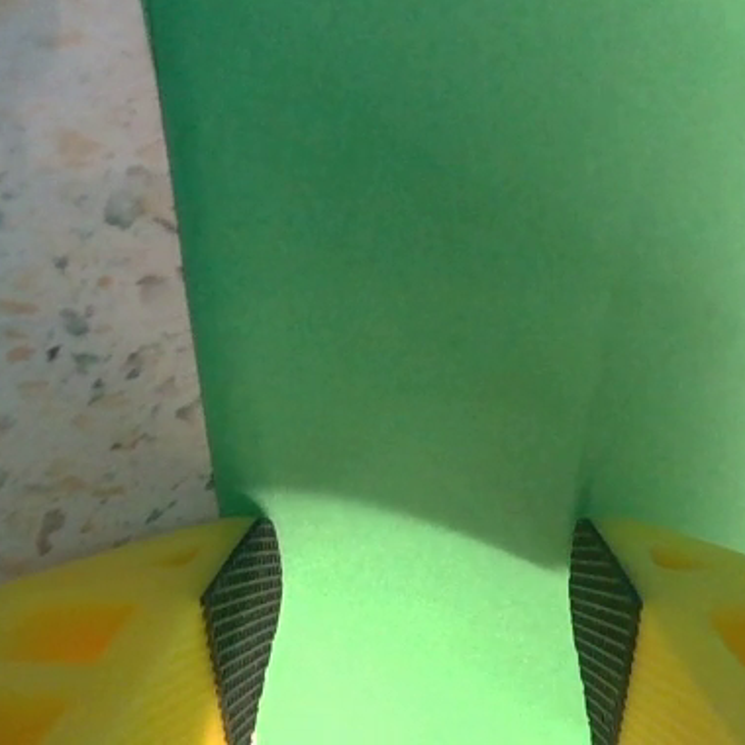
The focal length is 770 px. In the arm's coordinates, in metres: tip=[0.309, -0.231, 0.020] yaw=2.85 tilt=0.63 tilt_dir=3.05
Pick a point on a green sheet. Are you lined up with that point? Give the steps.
Green sheet: at (567, 157)
Spot straight below the gripper: (393, 527)
Offset right in the image: about 0.020 m
Offset up in the image: about 0.047 m
Image right, in the arm's axes = (cos(yaw), sin(yaw)) = (cos(2.85), sin(2.85)) = (-0.958, 0.287)
Image up, in the arm's axes = (-sin(yaw), cos(yaw)) = (-0.287, -0.958)
Move = offset right * image right + offset up * image up = 0.020 * (-0.958, 0.287) + 0.047 * (-0.287, -0.958) = (-0.033, -0.039) m
Goal = tip + move = (0.309, -0.231) + (-0.033, -0.039) = (0.276, -0.270) m
Distance to move = sqrt((-0.033)^2 + (-0.039)^2) = 0.051 m
Lined up (within 0.02 m)? 0.051 >= 0.02, so no
